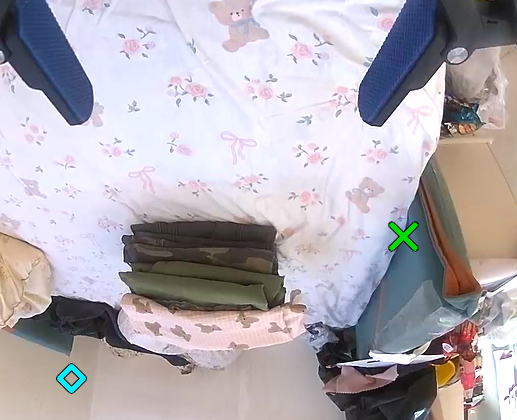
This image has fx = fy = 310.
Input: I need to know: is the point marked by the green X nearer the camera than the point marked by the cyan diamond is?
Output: yes
